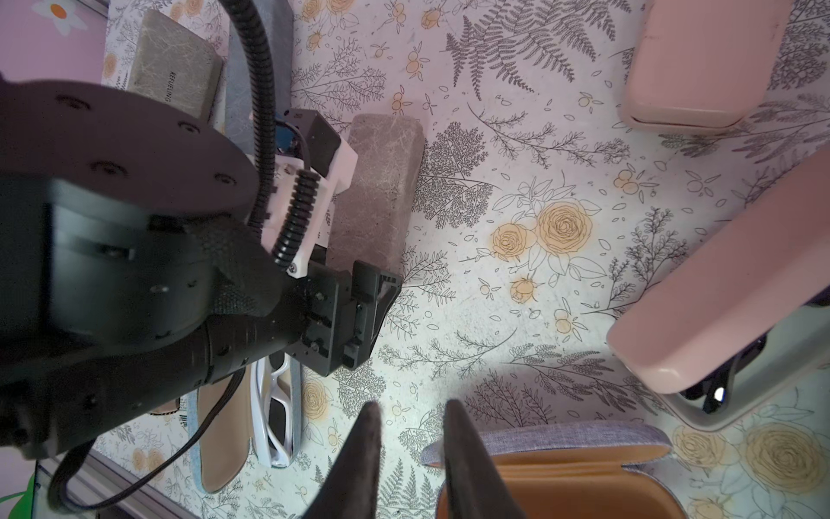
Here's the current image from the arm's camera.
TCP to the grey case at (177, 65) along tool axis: 329 mm
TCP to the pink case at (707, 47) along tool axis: 165 mm
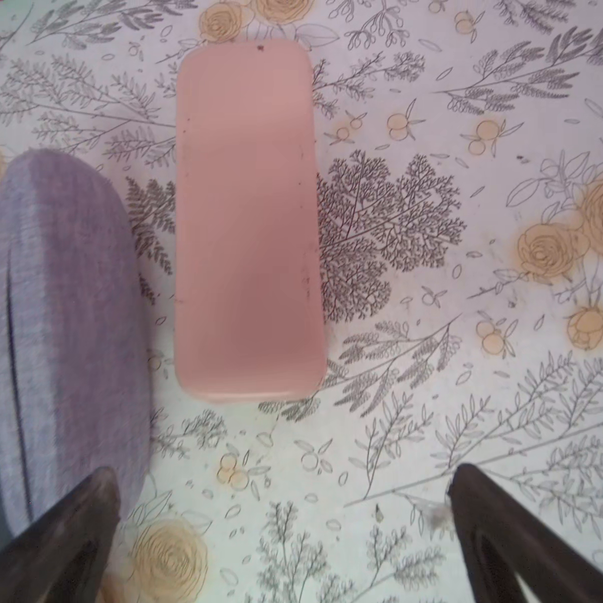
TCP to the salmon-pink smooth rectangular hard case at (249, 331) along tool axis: 66 mm
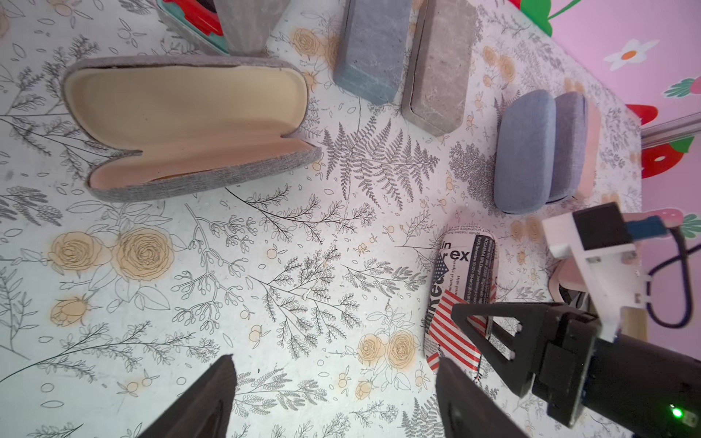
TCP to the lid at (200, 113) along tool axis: 150 mm
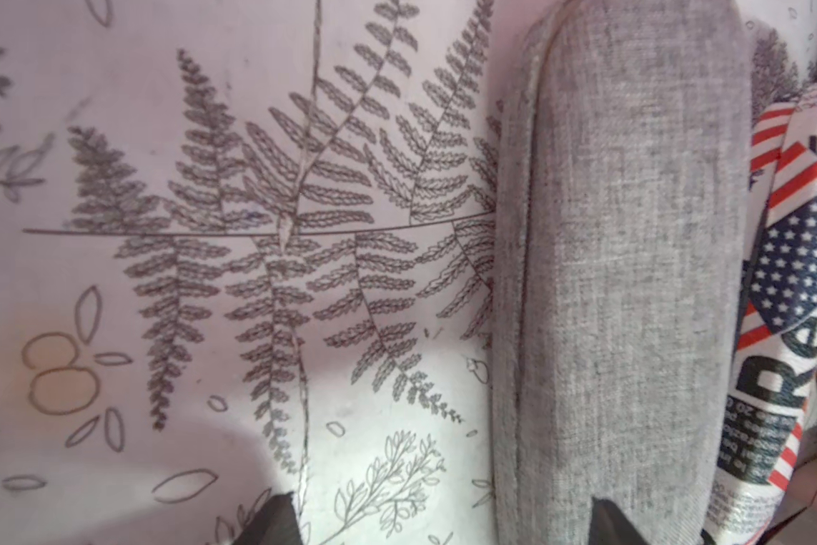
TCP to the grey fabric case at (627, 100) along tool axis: 38 mm
